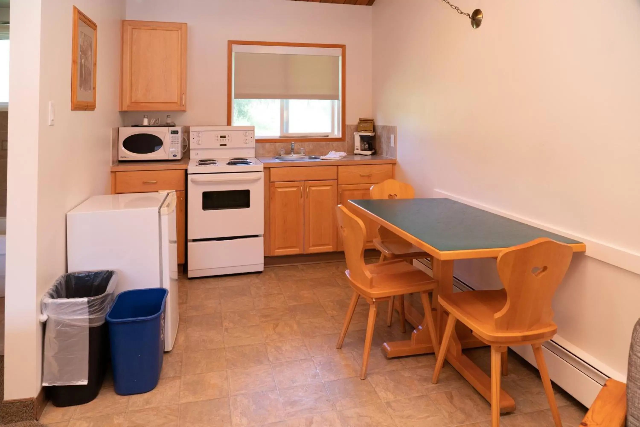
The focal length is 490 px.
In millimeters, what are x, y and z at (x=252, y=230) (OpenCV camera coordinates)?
(-546, 134, 3926)

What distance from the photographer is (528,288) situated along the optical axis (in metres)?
1.82

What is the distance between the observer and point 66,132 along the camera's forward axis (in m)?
2.44

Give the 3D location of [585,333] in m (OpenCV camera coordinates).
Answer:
(1.18, 0.53, 2.15)

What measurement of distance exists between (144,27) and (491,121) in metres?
2.83

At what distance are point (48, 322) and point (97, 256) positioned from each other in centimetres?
47

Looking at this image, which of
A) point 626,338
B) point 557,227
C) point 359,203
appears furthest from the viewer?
point 359,203

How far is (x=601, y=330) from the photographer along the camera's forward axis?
2061mm

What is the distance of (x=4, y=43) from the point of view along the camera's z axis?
4.16m

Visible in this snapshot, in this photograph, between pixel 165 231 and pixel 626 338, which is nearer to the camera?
pixel 626 338

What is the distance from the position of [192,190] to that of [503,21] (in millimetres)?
2429

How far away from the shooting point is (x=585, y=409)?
2121 millimetres

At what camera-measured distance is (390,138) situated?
4367 mm

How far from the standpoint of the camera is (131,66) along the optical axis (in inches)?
154

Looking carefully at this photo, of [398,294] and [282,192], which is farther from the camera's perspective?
[282,192]

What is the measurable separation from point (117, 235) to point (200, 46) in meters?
2.46

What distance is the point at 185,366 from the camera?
2.50 meters

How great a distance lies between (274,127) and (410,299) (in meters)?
2.19

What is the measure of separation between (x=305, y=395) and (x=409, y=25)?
2989 millimetres

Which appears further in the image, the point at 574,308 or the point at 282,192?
the point at 282,192

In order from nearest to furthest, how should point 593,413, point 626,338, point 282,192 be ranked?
point 593,413 < point 626,338 < point 282,192

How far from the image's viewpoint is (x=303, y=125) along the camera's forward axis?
479 centimetres

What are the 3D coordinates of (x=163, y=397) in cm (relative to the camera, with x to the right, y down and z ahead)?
(-72, 84, 223)
